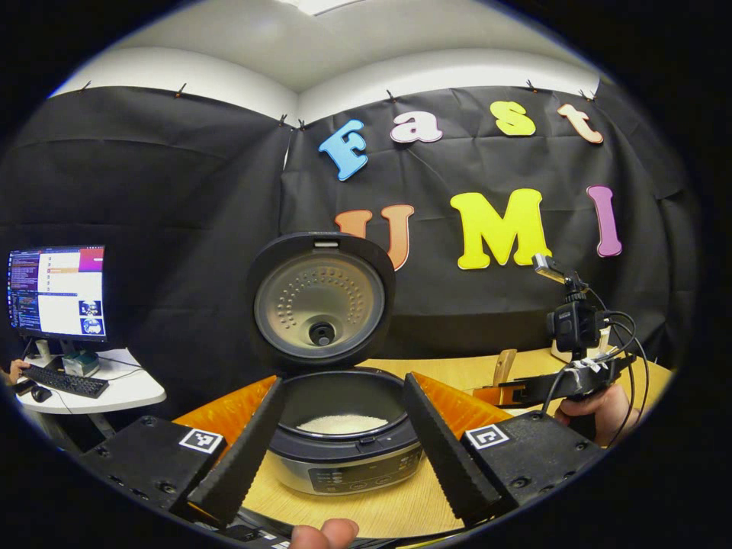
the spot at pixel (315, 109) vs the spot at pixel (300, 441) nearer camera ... the spot at pixel (300, 441)
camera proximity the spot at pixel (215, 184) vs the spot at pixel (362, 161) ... the spot at pixel (215, 184)
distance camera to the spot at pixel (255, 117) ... 34.0 inches
